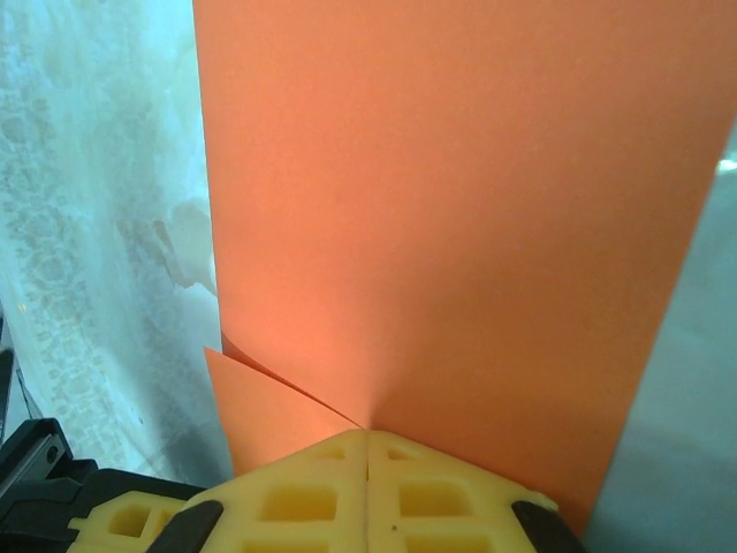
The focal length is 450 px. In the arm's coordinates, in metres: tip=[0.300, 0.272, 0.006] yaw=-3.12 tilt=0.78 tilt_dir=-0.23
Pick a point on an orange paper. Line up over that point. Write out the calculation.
Orange paper: at (458, 187)
Going straight down, the gripper lands at: (376, 449)
Gap right in the image ≈ 0.018 m
Gap up in the image ≈ 0.055 m
Image right, in the arm's axes = (cos(yaw), sin(yaw)) = (cos(-3.12), sin(-3.12)) = (-1.000, -0.022)
Image up, in the arm's axes = (-sin(yaw), cos(yaw)) = (0.022, -1.000)
Move = gap right × image right + gap up × image up = 0.018 × (-1.000, -0.022) + 0.055 × (0.022, -1.000) = (-0.017, -0.055) m
Target = tip + move = (0.300, 0.272) + (-0.017, -0.055) = (0.283, 0.217) m
Distance to move = √((-0.017)² + (-0.055)²) = 0.058 m
Lined up already (within 0.02 m)? 0.058 ≥ 0.02, so no
